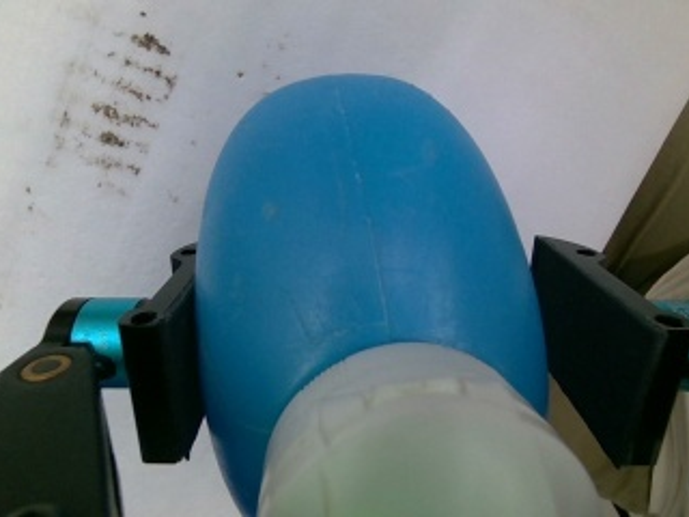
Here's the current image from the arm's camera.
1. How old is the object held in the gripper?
I can't tell its age from the photo.
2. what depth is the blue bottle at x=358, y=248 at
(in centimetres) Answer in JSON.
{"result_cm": 7.8}
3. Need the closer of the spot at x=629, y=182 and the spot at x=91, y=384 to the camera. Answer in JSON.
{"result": "spot at x=91, y=384"}
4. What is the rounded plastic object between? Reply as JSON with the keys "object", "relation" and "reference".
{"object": "rounded plastic object", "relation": "between", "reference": "two black gripper jaws"}
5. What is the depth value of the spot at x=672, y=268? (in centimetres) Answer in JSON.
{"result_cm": 37.8}
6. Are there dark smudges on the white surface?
Yes, there are dark brown smudges on the white surface.
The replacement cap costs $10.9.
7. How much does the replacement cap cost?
$10.9
